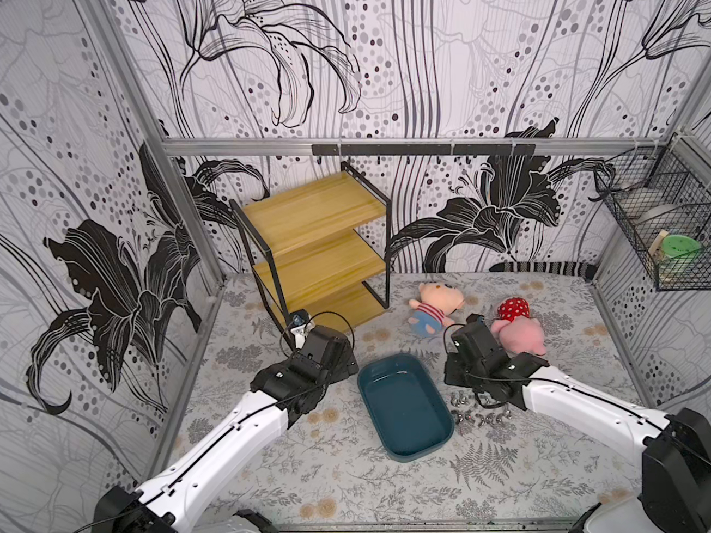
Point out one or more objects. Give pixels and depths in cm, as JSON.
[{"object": "steel wing nut on mat", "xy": [460, 400], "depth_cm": 96.2}, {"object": "wooden three-tier shelf", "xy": [321, 245], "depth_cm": 108.4}, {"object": "teal plastic storage tray", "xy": [412, 421], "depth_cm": 92.8}]
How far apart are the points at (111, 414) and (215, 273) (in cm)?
53.3
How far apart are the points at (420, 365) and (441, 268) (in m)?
0.42
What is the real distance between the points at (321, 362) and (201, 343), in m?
0.68
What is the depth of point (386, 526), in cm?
80.8
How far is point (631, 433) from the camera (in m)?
0.47
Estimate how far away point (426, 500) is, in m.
0.83
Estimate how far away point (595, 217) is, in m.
1.12
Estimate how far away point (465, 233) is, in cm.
116.3
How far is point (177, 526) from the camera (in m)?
0.41
